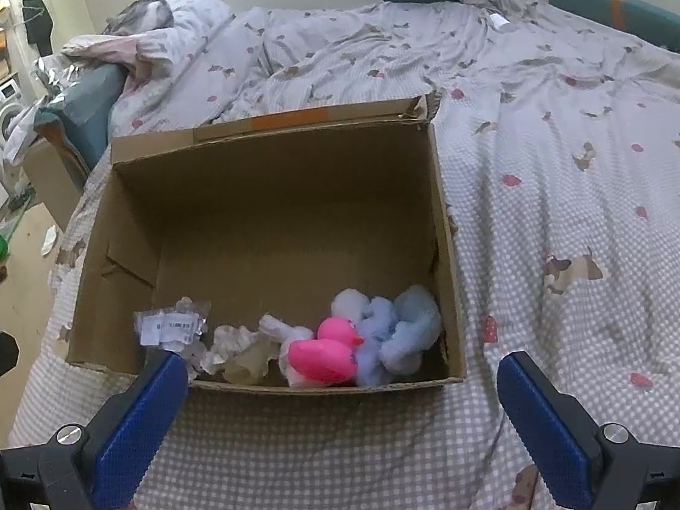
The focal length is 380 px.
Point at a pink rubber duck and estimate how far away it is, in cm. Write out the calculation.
Location: (325, 359)
Opposite edges: (293, 342), (353, 356)
Size in the image = sqrt((353 - 293)^2 + (356 - 342)^2) = 62 px
Real size: about 4.2 cm
Distance from the camera = focal length * real size / size in the image = 380 * 4.2 / 62 = 25.7 cm
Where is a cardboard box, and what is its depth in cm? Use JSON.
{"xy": [261, 216], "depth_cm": 37.0}
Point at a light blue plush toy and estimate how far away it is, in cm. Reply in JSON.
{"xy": [420, 323], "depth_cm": 25.2}
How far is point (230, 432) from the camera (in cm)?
25.4
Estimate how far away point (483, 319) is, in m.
0.294
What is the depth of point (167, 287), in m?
0.352
